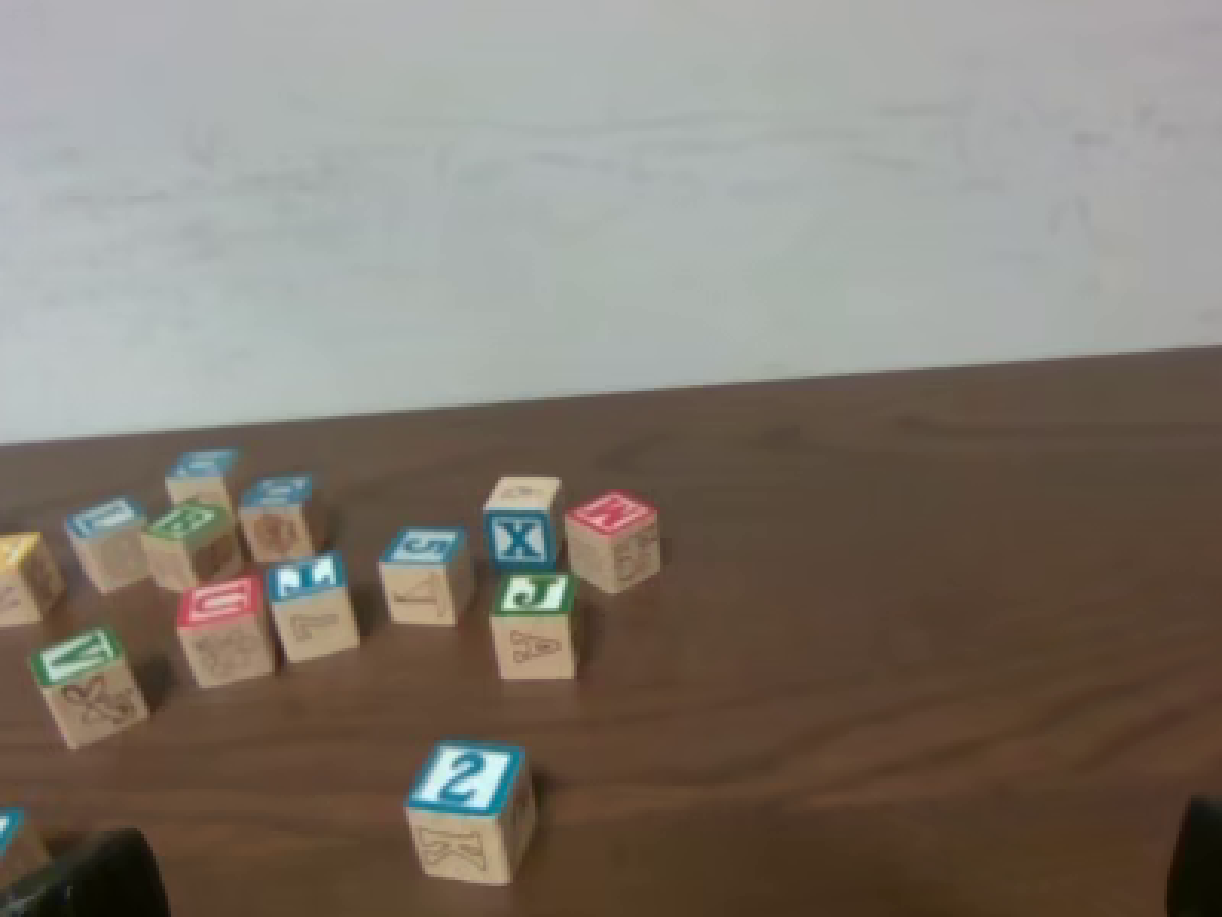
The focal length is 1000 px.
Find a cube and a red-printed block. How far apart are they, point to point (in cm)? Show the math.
Cube: pixel (87, 683), depth: about 36.0 cm
Red-printed block: pixel (221, 600), depth: about 39.2 cm
Offset across the image: about 4.6 cm
Depth offset = 39.2 - 36.0 = 3.2 cm
Distance = sqrt(offset across the image^2 + depth offset^2) = sqrt(4.6^2 + 3.2^2) = 5.6 cm
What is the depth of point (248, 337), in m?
0.60
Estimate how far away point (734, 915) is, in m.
0.29
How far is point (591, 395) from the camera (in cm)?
61.8
